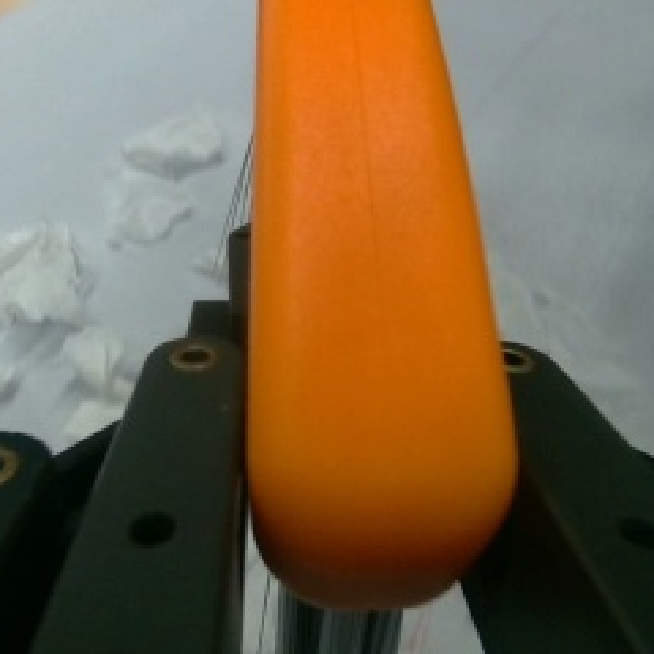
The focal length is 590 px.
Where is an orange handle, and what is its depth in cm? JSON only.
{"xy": [385, 459], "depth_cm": 6.2}
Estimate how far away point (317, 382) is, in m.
0.065
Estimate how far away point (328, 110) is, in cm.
8.1
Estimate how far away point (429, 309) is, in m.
0.069
